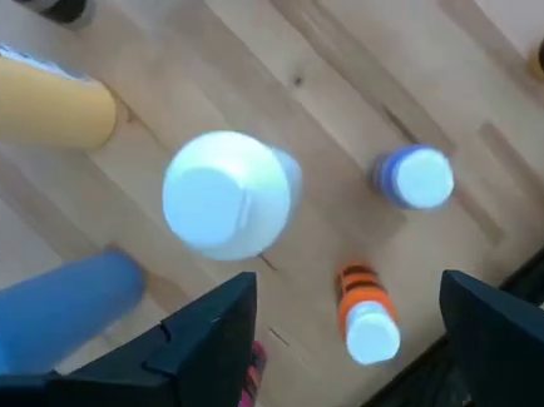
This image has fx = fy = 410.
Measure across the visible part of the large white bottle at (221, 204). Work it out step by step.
Actual size ≈ 4.6 cm
Opposite edges: (200, 251), (253, 137)
Size in the image = √((253 − 200)² + (251 − 137)²) = 126 px
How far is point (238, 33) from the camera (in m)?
0.276
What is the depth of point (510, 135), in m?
0.281
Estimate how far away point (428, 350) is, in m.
0.304
